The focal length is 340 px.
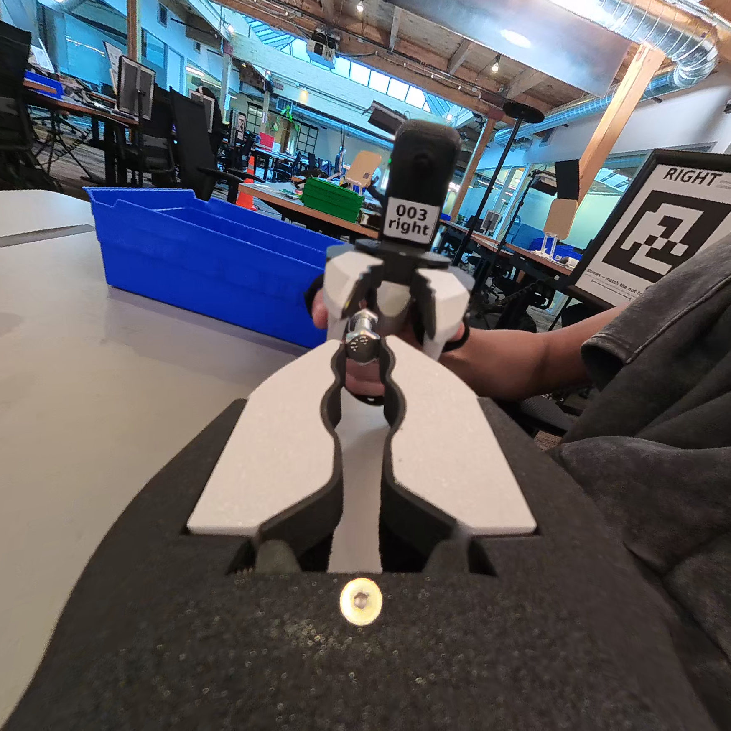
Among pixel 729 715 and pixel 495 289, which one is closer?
pixel 729 715

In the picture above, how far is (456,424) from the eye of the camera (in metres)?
0.086

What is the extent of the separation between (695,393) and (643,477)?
0.098 meters

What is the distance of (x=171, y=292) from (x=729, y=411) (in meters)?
0.529

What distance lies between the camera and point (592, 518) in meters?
0.064

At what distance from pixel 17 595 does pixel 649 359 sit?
1.522 ft

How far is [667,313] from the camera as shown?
0.330 meters

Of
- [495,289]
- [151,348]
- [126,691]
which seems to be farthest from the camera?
[495,289]

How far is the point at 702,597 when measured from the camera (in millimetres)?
206

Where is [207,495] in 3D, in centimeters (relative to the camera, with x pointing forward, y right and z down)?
(6.8, -3.2, 2.6)

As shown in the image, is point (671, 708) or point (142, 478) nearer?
point (671, 708)

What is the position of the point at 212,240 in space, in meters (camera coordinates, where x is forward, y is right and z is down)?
(0.358, -0.163, -0.133)

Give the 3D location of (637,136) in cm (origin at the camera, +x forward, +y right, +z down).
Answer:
(448.1, 359.8, -303.8)

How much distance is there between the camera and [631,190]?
2.333 feet

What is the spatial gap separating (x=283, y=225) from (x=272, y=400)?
0.519 metres

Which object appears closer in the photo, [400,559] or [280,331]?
[400,559]

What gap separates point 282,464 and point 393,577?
0.111 feet

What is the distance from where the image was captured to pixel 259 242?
1.798 feet

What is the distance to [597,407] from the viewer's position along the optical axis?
1.124 ft

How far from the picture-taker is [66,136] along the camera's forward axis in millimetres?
3771

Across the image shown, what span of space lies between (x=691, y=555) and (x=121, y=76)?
343.7 cm

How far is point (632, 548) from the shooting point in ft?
0.805

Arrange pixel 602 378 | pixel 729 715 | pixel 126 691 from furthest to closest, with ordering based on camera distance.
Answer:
pixel 602 378, pixel 729 715, pixel 126 691
